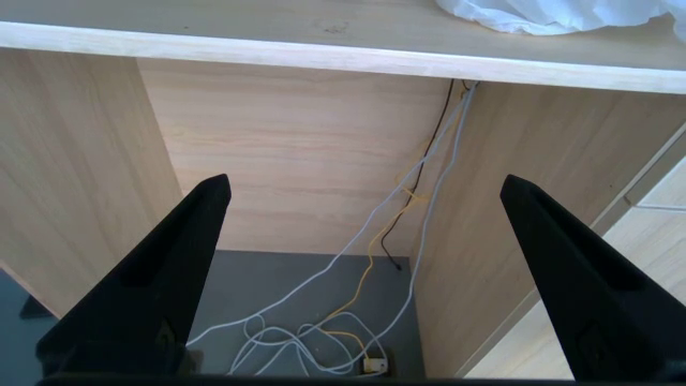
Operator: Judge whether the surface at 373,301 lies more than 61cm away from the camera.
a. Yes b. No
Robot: a. Yes
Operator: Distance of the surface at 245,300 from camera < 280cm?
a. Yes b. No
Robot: a. Yes
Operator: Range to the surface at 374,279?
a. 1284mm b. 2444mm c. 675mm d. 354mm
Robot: a. 1284mm
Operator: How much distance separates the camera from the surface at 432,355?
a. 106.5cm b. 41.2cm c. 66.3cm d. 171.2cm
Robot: a. 106.5cm
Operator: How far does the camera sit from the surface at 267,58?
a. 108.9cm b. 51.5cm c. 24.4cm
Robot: c. 24.4cm
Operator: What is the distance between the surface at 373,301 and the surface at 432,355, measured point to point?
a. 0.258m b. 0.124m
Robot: a. 0.258m
